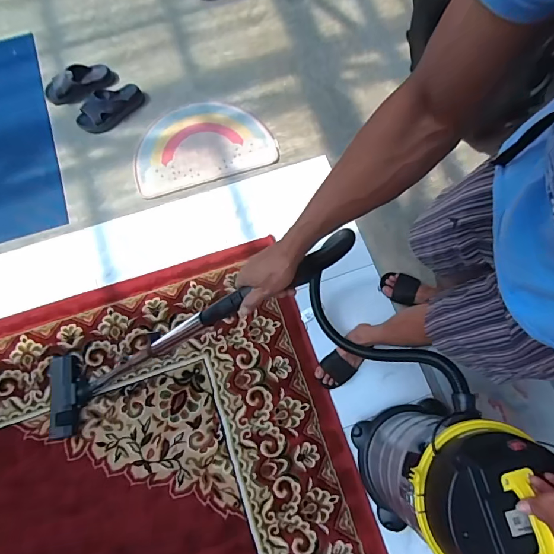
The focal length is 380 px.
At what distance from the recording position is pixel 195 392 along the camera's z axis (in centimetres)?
120.0

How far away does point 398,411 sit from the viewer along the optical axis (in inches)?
45.22

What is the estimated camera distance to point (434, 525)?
2.331ft

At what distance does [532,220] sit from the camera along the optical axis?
20.14 inches

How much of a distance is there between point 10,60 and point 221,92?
80.9 centimetres

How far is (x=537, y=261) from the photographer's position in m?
0.51

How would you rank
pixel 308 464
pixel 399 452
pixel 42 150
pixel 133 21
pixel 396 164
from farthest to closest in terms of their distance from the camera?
pixel 133 21 → pixel 42 150 → pixel 308 464 → pixel 399 452 → pixel 396 164

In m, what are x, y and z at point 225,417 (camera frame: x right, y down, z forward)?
(-0.161, 0.443, 1.181)

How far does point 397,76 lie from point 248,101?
61.6 centimetres

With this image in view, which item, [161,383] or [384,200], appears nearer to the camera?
[384,200]

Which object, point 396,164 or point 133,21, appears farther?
point 133,21

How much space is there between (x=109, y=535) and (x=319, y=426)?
67.9cm

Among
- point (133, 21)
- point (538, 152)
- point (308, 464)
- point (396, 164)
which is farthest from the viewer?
point (133, 21)

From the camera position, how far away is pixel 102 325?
4.035 feet

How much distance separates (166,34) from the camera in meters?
1.47

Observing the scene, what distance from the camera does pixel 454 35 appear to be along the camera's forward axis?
0.31 metres

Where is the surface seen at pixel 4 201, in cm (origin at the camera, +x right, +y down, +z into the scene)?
(-96.3, -26.7, 132.6)

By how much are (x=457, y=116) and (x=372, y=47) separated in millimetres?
1381

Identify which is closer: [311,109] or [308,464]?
[308,464]

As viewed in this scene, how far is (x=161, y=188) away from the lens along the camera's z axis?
4.457ft

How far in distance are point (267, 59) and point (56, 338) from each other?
1.31 m

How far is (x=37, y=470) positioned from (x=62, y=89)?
127.6cm

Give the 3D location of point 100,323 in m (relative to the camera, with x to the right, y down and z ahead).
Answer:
(-0.578, 0.153, 1.229)
